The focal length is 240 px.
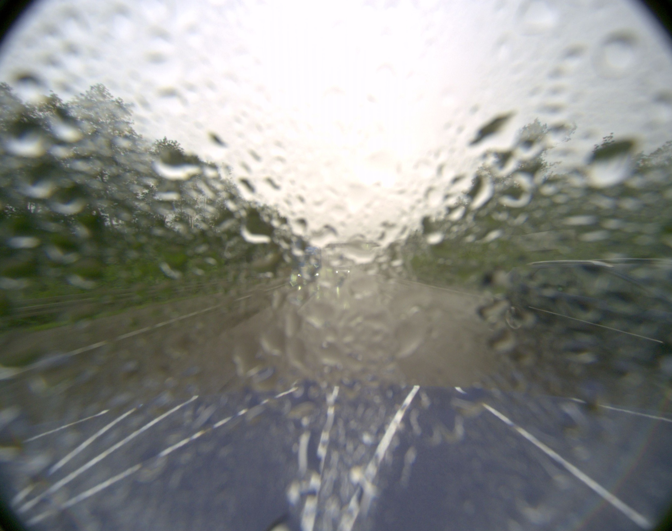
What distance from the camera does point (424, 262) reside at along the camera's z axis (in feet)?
71.6

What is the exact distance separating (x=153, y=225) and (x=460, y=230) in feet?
237

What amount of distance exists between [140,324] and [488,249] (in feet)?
57.6

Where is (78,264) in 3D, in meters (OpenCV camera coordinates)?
(-33.26, -0.45, 30.30)

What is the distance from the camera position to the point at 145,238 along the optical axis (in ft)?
120

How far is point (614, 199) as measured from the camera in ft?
82.6

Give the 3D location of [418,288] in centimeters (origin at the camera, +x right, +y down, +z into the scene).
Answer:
(444, 113, 1300)

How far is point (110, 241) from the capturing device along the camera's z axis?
34.4m

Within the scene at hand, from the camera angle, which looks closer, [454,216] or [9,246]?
[9,246]

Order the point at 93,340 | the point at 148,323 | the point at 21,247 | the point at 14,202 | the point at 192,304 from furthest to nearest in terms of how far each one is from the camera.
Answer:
1. the point at 21,247
2. the point at 14,202
3. the point at 192,304
4. the point at 148,323
5. the point at 93,340

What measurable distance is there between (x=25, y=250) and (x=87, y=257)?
562 cm

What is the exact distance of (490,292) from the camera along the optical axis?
5613 millimetres

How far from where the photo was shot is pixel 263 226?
2581 inches

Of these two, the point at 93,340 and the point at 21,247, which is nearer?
the point at 93,340

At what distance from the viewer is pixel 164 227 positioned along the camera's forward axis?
131ft

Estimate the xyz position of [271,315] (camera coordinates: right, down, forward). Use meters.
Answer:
(-2.34, 1.69, 8.37)

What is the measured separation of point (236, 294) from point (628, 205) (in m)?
38.2

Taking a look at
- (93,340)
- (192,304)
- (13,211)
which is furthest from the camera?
(13,211)

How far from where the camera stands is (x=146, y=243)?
35.9m

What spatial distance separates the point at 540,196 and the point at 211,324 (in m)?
53.1

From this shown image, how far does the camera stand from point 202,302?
1265 cm

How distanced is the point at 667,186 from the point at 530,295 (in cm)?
3451
